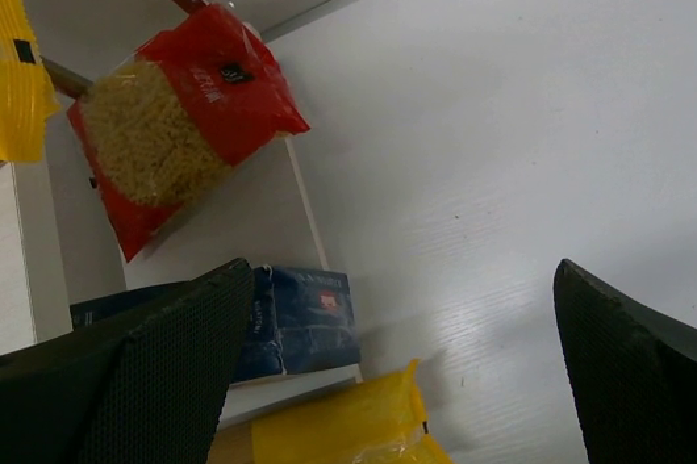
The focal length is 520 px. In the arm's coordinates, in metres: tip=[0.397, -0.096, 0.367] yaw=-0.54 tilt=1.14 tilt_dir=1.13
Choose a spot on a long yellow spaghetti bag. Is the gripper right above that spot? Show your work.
Long yellow spaghetti bag: at (28, 97)
Going straight down, the gripper lands at: (495, 315)
Offset right in the image ≈ -0.133 m
Offset up in the image ≈ 0.060 m
Image right, in the arm's axes = (cos(yaw), sin(yaw)) = (cos(-0.54), sin(-0.54)) = (0.858, -0.514)
Image up, in the arm's axes = (-sin(yaw), cos(yaw)) = (0.514, 0.858)
Move = offset right × image right + offset up × image up = -0.133 × (0.858, -0.514) + 0.060 × (0.514, 0.858) = (-0.083, 0.120) m
Target = tip + move = (0.397, -0.096) + (-0.083, 0.120) = (0.314, 0.024) m
Length of the move = √((-0.083)² + 0.120²) = 0.146 m
Lined up (within 0.02 m)? 0.146 ≥ 0.02, so no
